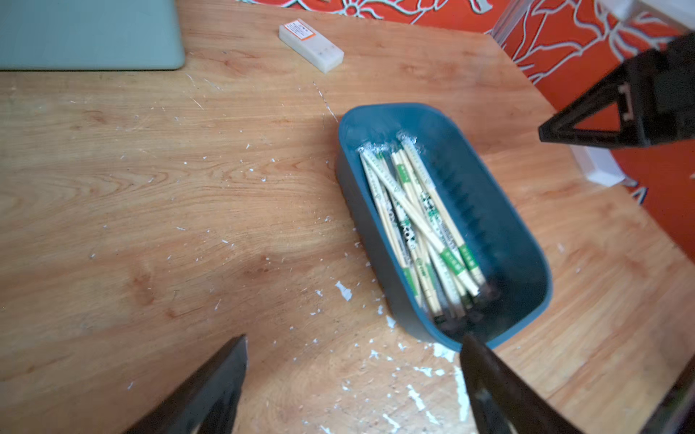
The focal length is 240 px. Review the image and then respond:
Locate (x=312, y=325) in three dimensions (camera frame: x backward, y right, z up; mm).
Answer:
(-216, -34, -96)

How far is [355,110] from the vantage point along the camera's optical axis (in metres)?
0.262

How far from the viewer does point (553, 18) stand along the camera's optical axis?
0.608 m

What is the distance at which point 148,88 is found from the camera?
0.281 metres

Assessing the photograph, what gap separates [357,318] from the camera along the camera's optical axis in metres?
0.230

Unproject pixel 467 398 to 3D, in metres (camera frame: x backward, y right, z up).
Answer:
(-0.082, 0.039, -0.060)

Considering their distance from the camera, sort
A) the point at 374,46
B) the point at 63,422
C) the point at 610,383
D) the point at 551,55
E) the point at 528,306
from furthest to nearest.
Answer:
the point at 551,55
the point at 374,46
the point at 610,383
the point at 528,306
the point at 63,422

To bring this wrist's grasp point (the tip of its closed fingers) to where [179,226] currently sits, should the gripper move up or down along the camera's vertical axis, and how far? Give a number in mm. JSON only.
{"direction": "up", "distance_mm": 37}

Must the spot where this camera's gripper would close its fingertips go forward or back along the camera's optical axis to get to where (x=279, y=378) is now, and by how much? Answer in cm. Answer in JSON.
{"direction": "forward", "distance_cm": 9.6}

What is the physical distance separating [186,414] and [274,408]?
0.149 meters

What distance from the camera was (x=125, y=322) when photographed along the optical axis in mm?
181

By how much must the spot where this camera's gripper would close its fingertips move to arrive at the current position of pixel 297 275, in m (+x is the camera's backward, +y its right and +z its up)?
(-0.137, -0.051, -0.008)

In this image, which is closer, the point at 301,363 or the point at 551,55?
the point at 301,363

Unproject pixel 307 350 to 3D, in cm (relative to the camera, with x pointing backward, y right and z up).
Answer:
(-20.6, -3.7, -11.2)

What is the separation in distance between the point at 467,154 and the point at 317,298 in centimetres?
23.6

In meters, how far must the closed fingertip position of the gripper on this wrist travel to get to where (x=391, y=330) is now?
0.155

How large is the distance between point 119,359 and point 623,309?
1.859ft

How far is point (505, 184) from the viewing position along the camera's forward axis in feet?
1.268

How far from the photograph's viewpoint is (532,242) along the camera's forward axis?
0.254 m

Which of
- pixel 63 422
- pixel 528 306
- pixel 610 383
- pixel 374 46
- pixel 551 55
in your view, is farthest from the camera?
pixel 551 55

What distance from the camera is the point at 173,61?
28.4 centimetres

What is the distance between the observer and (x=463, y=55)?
0.559 meters

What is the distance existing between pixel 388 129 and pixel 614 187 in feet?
1.653

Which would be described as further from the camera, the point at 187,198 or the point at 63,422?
the point at 187,198

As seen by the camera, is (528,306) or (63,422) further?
(528,306)

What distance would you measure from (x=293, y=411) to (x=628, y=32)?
0.862 metres

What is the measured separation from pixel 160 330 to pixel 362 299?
0.166 meters
